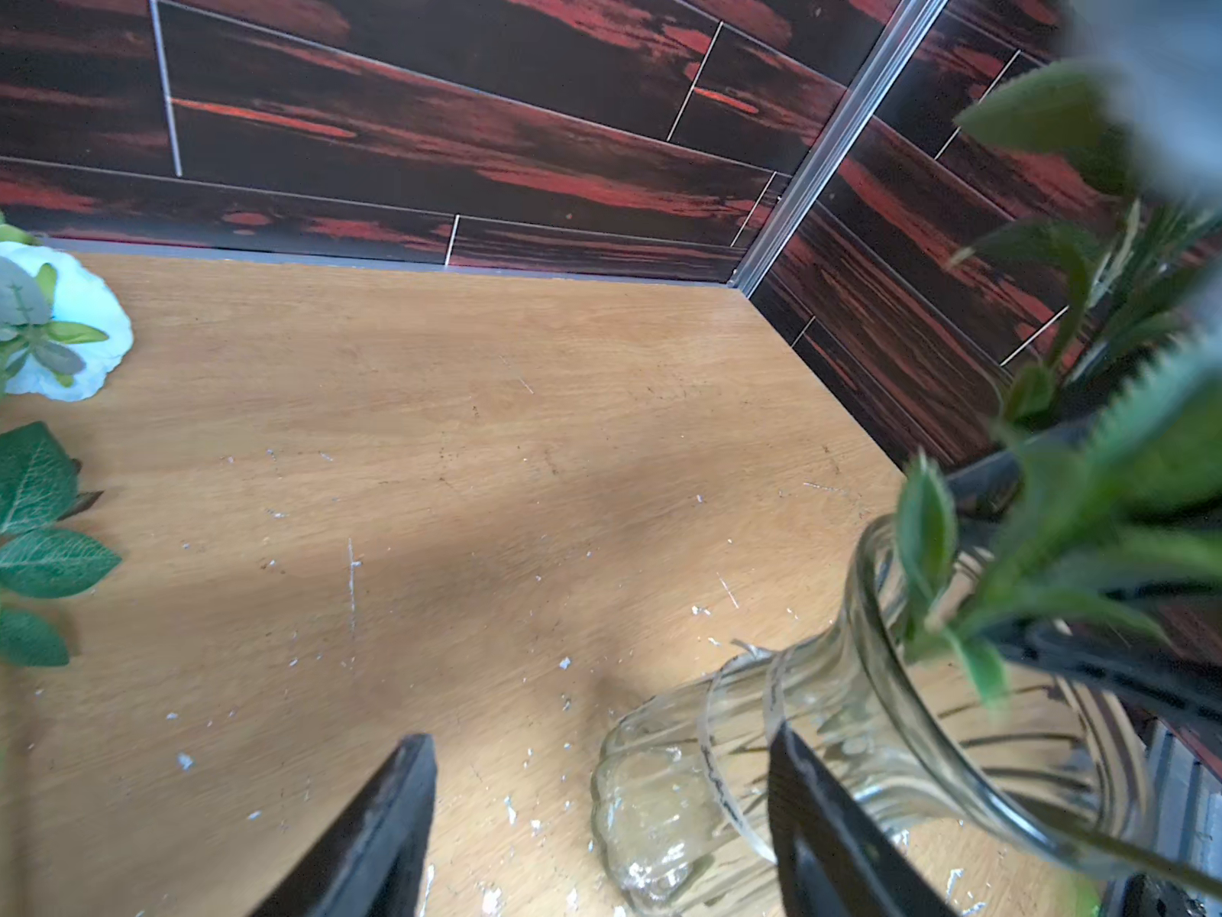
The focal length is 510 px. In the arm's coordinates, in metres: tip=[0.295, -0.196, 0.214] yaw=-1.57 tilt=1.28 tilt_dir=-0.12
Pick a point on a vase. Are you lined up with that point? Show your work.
Vase: pixel (681, 845)
Spot straight below the gripper: (411, 906)
Offset right in the image: about 0.095 m
Offset up in the image: about 0.016 m
Image right, in the arm's axes = (cos(yaw), sin(yaw)) = (cos(-1.57), sin(-1.57)) = (0.001, -1.000)
Image up, in the arm's axes = (-sin(yaw), cos(yaw)) = (1.000, 0.001)
Move = offset right * image right + offset up * image up = 0.095 * (0.001, -1.000) + 0.016 * (1.000, 0.001) = (0.016, -0.095) m
New position = tip + move = (0.295, -0.196) + (0.016, -0.095) = (0.311, -0.291) m
Length of the move = sqrt(0.016^2 + (-0.095)^2) = 0.096 m
Lined up (within 0.02 m)? 0.096 >= 0.02, so no
